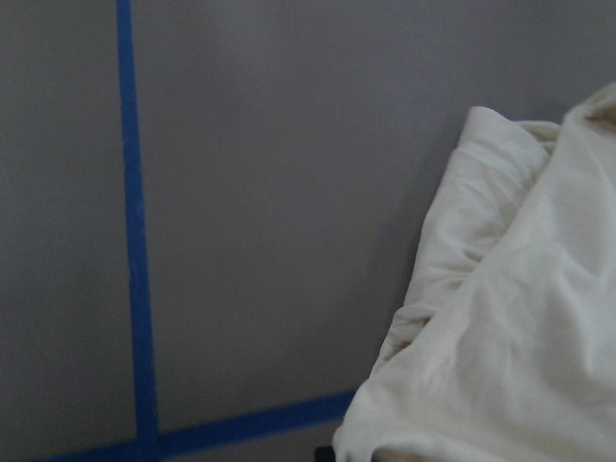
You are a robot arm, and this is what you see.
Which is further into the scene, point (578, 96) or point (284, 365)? point (578, 96)
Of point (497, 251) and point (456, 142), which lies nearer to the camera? point (497, 251)
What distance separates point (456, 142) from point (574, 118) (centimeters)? 6.9 cm
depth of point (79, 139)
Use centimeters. 26.4 cm
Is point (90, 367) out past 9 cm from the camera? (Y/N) Y
